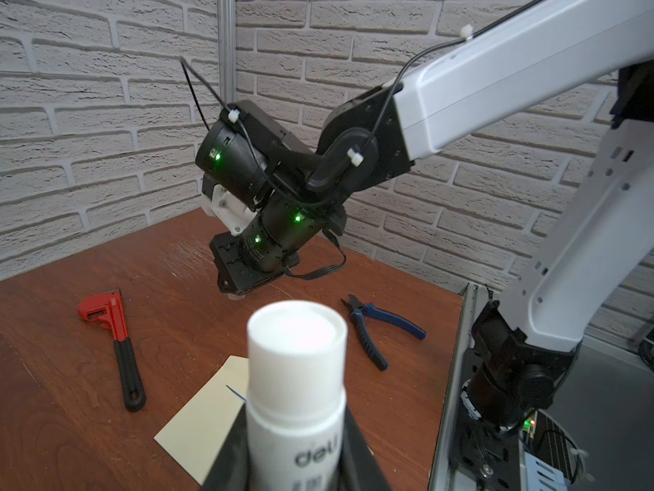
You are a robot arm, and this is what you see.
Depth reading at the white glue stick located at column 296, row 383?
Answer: 0.057m
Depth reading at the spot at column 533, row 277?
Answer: 0.312m
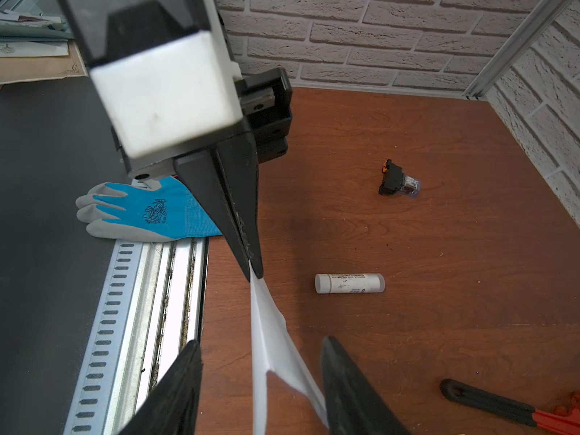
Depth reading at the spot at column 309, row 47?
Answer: 0.607m
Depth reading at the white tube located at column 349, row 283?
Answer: 0.364m
